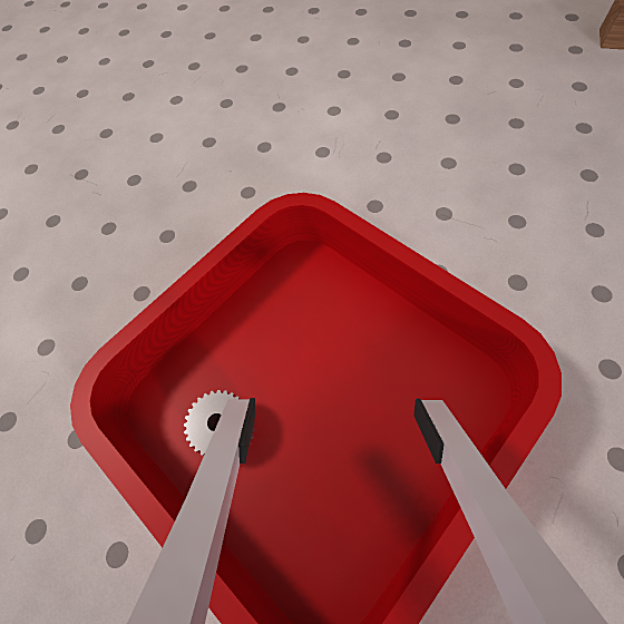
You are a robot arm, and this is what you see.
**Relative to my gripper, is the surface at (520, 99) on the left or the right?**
right

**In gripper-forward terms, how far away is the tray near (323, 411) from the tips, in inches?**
1.6

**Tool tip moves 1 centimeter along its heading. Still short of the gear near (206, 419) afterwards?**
yes

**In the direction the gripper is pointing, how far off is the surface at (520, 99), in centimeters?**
16.6

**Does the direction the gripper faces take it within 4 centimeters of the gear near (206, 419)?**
no

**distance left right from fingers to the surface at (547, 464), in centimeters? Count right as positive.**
8.7

